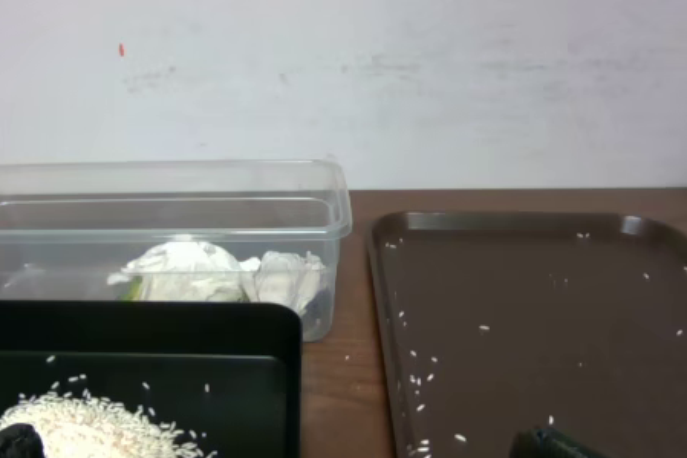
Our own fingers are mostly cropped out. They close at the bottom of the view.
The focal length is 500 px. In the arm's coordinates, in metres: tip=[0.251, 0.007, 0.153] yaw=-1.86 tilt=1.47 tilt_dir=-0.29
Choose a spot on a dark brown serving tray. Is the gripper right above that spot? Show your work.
Dark brown serving tray: pixel (615, 351)
Spot straight below the gripper: below the picture
Error right in the picture ≈ 0.239 m
Error up in the picture ≈ 0.207 m
Picture right, in the arm's axes = (cos(yaw), sin(yaw)) = (cos(-1.86), sin(-1.86)) = (-0.285, -0.958)
Picture up, in the arm's axes = (-sin(yaw), cos(yaw)) = (0.958, -0.285)
Move = error right * picture right + error up * picture up = 0.239 * (-0.285, -0.958) + 0.207 * (0.958, -0.285) = (0.130, -0.288) m
New position = tip + move = (0.251, 0.007) + (0.130, -0.288) = (0.381, -0.281) m
Distance to move = sqrt(0.130^2 + (-0.288)^2) = 0.316 m
Lined up (within 0.02 m)? 0.316 >= 0.02, so no
